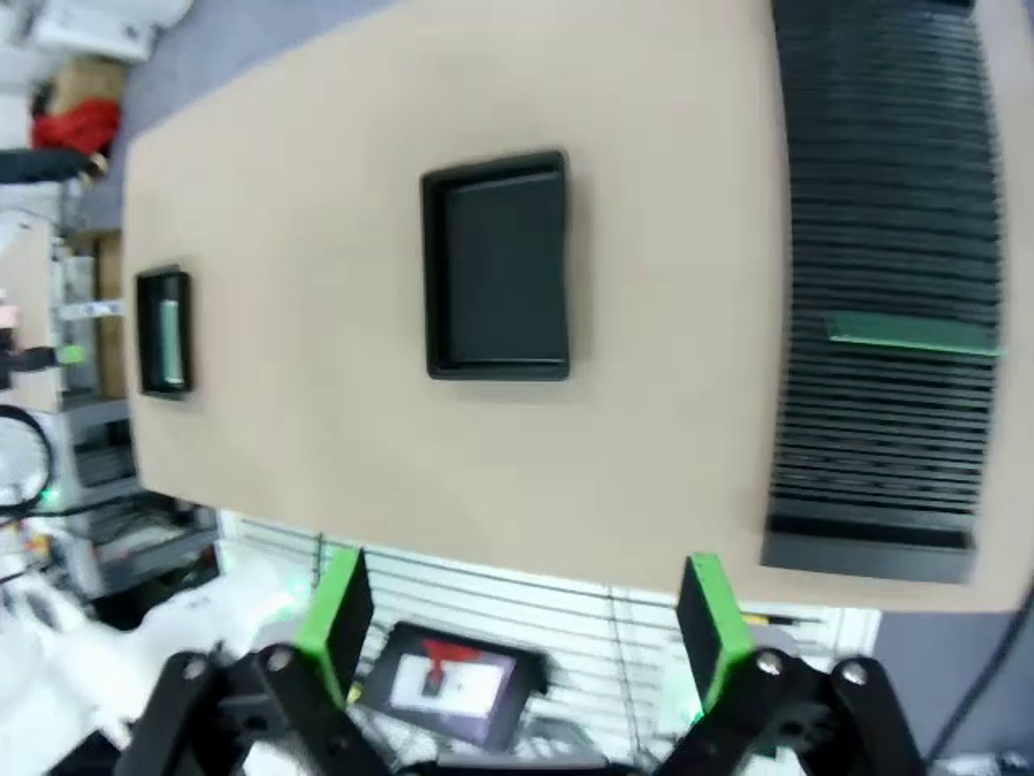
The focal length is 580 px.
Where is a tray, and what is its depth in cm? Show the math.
Pixel: (493, 214)
Edge pixels: (493, 160), (497, 378)
Span in the image = sqrt((497 - 493)^2 + (378 - 160)^2) = 218 px
Real span: about 18.9 cm
Depth = focal length * real span / span in the image = 580 * 18.9 / 218 = 50.3 cm
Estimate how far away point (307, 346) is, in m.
0.62
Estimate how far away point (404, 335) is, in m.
0.56
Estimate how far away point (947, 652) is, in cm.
109.6
